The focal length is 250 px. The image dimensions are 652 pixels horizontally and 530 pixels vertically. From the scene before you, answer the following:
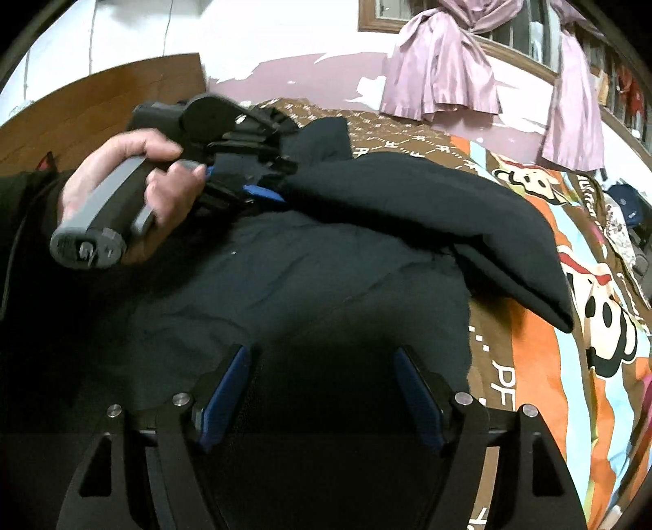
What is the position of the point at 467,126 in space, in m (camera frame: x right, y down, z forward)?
(0.600, -0.645, 0.751)

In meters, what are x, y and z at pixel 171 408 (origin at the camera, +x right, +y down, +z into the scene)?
(-0.052, 0.043, 0.067)

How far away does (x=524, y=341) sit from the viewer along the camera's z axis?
0.458 ft

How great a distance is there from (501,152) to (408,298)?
108.7 centimetres

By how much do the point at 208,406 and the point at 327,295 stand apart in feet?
0.339

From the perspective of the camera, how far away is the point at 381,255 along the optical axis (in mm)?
176

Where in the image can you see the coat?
(310,261)

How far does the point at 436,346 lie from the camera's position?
12.5 cm

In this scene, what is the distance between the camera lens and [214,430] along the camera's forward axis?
0.067 m

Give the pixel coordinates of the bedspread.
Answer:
(536, 353)

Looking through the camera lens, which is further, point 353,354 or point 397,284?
point 397,284

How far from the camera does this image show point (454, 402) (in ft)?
0.238

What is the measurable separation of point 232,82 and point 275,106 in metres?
0.576

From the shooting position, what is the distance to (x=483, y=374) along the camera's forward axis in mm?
120

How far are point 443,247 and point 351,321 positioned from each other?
89 millimetres

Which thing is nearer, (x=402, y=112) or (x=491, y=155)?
(x=491, y=155)

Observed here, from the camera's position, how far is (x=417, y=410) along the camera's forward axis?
0.083 metres

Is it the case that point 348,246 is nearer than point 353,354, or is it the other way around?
point 353,354

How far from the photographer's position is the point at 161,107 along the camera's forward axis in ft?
0.439
